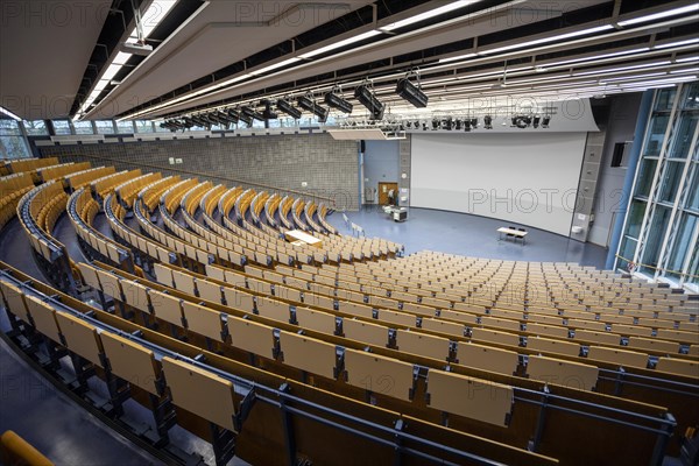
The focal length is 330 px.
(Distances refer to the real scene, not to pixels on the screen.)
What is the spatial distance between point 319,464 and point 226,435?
2.30 feet

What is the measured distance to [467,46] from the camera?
12.5 ft

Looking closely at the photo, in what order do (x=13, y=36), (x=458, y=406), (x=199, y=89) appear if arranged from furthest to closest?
(x=199, y=89), (x=13, y=36), (x=458, y=406)

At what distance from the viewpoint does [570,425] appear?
2234mm

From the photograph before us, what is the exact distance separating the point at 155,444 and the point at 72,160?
15.4 meters

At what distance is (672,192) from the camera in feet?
27.4

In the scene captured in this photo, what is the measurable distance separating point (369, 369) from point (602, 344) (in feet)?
9.64

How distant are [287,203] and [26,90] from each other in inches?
408

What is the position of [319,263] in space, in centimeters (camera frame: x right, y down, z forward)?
(-68, 71, 759)

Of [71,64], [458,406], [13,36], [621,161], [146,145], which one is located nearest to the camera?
[458,406]

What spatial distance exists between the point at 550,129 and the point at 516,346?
462 inches

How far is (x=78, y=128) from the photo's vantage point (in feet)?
44.1

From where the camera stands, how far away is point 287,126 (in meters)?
17.0

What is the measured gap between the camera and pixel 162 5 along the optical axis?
227cm

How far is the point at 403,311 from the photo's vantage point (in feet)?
14.3

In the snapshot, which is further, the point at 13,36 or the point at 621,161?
the point at 621,161

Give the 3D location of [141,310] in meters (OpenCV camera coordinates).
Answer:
(-2.31, 0.86, 3.66)

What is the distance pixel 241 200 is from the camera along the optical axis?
1388 centimetres

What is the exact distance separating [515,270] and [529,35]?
6.24 m

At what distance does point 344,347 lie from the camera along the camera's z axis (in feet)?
8.95

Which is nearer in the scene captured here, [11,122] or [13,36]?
[13,36]

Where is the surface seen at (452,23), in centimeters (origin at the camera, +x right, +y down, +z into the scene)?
(89, -181, 285)

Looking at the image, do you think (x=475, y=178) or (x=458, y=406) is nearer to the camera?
(x=458, y=406)
